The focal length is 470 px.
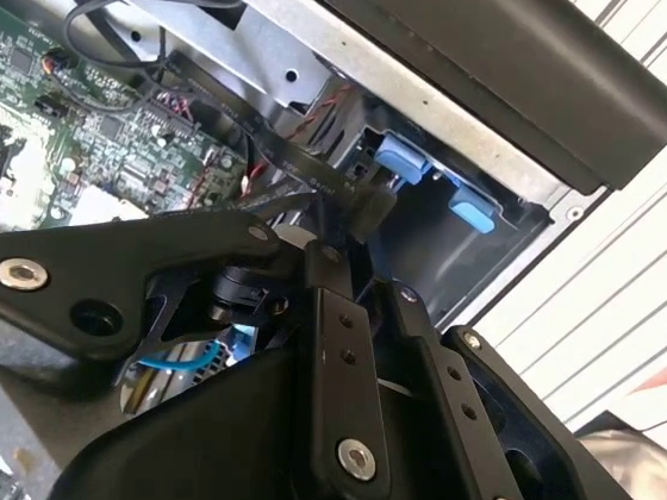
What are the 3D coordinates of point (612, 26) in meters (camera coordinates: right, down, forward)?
(0.162, -0.129, 0.273)

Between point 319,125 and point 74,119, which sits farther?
point 74,119

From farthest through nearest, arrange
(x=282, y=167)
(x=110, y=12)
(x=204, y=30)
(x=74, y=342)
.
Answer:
(x=110, y=12) > (x=204, y=30) > (x=282, y=167) > (x=74, y=342)

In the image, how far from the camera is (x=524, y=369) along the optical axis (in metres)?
0.400

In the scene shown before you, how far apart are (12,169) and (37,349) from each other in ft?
1.005

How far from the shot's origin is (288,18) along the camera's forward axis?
0.412 ft

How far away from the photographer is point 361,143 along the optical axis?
159 millimetres

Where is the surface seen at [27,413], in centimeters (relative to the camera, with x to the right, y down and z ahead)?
(-4.2, 2.2, 6.3)

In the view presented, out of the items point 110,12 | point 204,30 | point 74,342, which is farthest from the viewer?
point 110,12

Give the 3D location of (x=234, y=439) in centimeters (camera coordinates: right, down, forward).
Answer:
(-1.4, 2.8, 6.8)

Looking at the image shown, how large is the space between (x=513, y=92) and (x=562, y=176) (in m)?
0.032

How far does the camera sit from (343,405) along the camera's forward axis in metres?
0.074

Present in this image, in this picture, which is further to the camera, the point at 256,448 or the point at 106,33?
the point at 106,33

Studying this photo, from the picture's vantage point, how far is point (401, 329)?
0.366 feet

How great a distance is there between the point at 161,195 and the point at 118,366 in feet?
0.870

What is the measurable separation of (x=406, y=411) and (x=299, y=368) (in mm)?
23

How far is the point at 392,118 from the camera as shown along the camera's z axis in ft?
0.528

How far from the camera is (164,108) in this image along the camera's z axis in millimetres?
283

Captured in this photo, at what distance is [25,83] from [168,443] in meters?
0.303

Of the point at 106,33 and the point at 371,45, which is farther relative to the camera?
the point at 106,33

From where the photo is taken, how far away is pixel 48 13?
272 millimetres

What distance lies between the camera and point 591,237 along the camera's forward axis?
13.30 inches

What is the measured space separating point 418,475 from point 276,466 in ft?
0.082
